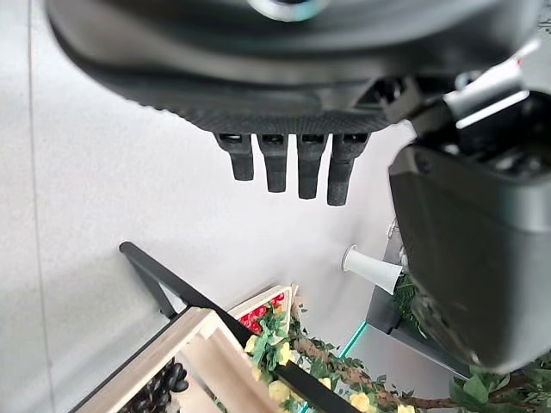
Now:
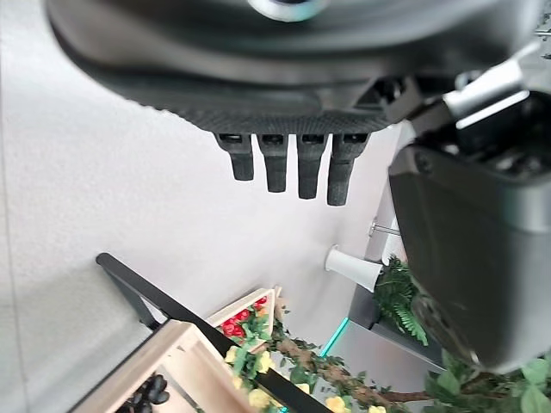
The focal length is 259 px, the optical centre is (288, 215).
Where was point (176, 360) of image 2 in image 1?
[195, 347]
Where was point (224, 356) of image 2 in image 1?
[243, 345]
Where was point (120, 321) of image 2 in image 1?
[142, 311]
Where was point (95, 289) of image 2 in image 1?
[118, 277]
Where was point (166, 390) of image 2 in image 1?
[185, 379]
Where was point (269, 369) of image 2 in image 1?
[289, 361]
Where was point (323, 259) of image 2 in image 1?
[340, 259]
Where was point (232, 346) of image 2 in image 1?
[252, 335]
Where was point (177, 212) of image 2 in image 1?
[198, 204]
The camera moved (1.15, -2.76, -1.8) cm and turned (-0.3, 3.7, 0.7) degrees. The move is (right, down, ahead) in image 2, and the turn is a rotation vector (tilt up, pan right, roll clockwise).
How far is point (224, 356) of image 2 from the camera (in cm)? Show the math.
Same point in image 1: (243, 345)
Lens distortion: small
With the camera's turn undone = (243, 345) rotated by (0.3, -3.7, -0.7) degrees = (227, 346)
Disparity in y = 346 - 356 = -10 px
Pixels from centre = 346 - 215 = 131 px
Depth = (focal length * move down - pixels from centre * move ahead) / disparity = (259 * (-2.76) - 131 * (-1.8)) / (-10) = (-714.84 - (-235.8)) / (-10) = -479.04 / (-10) = 47.9 cm
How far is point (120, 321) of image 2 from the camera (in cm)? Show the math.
Same point in image 1: (142, 311)
Lens distortion: small
With the camera's turn undone = (142, 311) rotated by (0.3, -3.7, -0.7) degrees = (121, 315)
Disparity in y = 315 - 321 = -6 px, too small to triangulate
Depth by eye ~ 80.7 cm
